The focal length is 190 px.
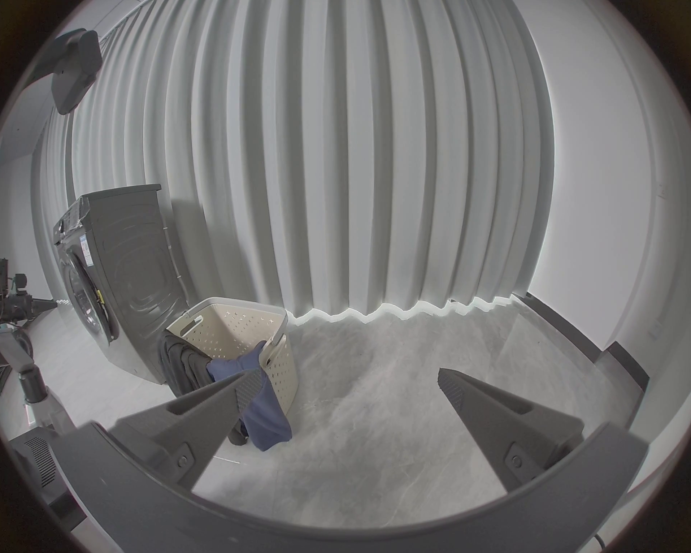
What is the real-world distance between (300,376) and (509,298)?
1502mm

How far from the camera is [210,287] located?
3.272ft

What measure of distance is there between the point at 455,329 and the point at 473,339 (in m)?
0.119

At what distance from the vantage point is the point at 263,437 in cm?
38.1

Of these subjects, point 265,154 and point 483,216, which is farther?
point 483,216

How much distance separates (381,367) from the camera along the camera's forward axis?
29.76 inches

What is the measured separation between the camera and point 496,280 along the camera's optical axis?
1.027m

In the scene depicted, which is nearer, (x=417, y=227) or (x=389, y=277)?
(x=417, y=227)

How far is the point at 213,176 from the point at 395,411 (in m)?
1.292

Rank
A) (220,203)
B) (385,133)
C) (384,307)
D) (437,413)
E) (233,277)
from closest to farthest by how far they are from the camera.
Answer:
(437,413), (385,133), (220,203), (233,277), (384,307)

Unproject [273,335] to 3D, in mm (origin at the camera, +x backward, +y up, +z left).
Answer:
(-454, -153, 185)

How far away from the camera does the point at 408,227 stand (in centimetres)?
90.7

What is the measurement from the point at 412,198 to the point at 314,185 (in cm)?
46.9

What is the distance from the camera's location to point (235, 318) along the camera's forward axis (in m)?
0.640

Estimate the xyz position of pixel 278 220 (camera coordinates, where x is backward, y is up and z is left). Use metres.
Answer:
(-0.850, 0.266, 0.318)

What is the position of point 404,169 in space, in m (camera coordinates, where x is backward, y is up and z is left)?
(-0.804, 0.514, -0.282)

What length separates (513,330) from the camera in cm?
86.5

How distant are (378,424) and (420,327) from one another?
586mm

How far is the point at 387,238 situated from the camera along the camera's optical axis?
971 mm

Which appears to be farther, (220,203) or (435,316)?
(435,316)

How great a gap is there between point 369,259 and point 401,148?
1.862ft

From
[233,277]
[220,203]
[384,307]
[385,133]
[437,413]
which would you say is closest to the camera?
[437,413]

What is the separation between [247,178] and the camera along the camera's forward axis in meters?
0.743
